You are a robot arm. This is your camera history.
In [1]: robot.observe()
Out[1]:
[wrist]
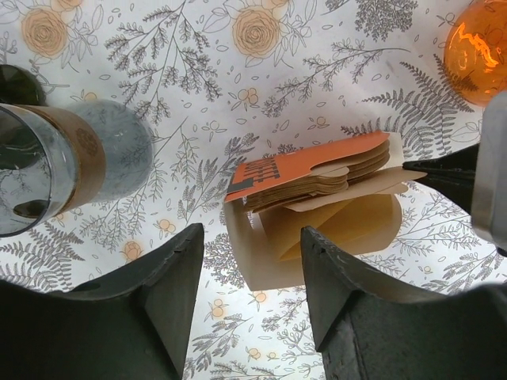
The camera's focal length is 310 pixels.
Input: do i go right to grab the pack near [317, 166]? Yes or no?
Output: yes
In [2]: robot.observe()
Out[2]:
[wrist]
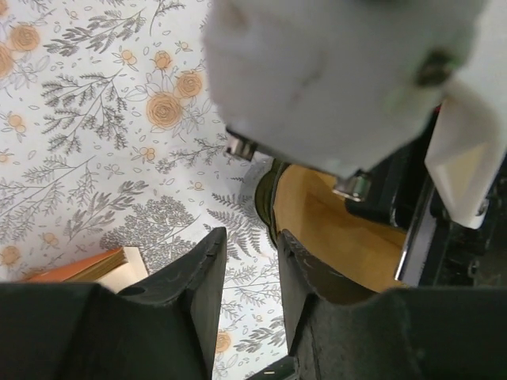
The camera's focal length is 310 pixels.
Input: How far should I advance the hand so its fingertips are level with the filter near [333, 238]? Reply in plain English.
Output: 0.018 m in the pointing direction.
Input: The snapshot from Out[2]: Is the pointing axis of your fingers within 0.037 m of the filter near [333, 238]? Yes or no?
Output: no
